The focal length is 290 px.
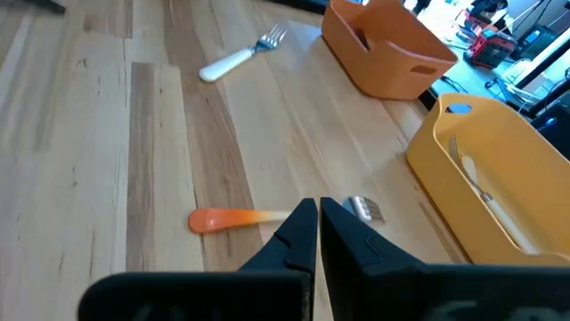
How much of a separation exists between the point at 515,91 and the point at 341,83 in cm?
380.8

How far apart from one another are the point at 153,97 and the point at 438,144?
10.94 inches

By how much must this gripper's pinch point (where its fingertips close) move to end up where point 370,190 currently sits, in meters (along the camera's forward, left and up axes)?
(0.177, -0.070, -0.011)

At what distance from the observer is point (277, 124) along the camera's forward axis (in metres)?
0.30

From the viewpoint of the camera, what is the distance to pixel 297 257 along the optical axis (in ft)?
0.20

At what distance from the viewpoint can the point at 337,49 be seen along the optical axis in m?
0.44

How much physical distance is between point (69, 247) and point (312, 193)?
0.572 feet

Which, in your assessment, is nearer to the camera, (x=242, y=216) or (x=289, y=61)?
(x=242, y=216)

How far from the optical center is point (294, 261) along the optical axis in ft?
0.20

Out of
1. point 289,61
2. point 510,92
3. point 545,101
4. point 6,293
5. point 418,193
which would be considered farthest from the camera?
point 510,92

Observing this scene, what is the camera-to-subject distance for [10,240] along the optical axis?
0.507 feet

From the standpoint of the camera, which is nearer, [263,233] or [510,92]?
[263,233]

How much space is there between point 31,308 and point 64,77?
181 mm

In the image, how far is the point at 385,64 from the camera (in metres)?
0.36

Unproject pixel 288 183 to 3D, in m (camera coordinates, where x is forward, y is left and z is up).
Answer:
(0.253, 0.002, -0.020)

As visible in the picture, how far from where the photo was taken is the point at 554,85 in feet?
10.16

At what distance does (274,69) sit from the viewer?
14.22 inches

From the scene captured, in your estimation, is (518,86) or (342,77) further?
(518,86)

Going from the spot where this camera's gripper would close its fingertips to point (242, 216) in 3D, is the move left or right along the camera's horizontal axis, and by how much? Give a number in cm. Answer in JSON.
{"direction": "left", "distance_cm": 4.5}

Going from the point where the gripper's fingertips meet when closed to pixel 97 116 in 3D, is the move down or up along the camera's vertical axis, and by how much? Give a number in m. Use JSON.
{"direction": "up", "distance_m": 0.054}

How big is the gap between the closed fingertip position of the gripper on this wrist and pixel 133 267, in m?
0.13

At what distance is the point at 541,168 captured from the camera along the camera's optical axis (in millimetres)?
323

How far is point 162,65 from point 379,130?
25.9 centimetres

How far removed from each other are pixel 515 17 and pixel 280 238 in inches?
228.30

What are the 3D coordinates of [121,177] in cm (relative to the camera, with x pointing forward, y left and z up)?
(20.0, 11.8, -1.2)

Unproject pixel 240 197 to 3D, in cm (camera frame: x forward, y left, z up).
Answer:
(22.6, 3.9, -2.9)

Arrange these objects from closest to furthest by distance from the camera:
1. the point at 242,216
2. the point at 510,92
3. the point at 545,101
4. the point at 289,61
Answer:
the point at 242,216 < the point at 289,61 < the point at 545,101 < the point at 510,92
